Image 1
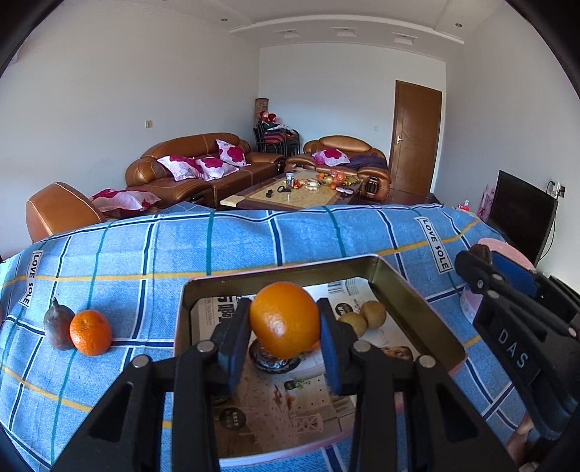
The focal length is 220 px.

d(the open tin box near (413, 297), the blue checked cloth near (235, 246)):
192mm
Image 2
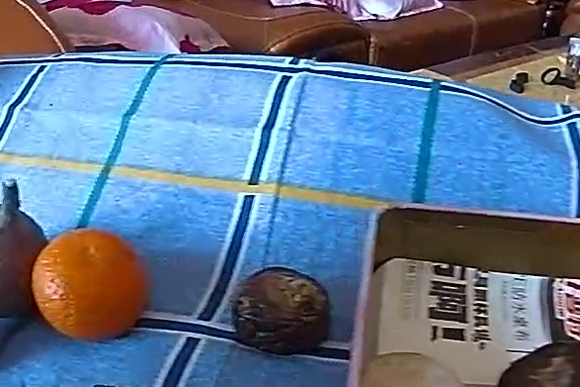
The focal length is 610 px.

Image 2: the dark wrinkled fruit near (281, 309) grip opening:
37mm
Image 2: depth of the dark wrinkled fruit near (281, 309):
224mm
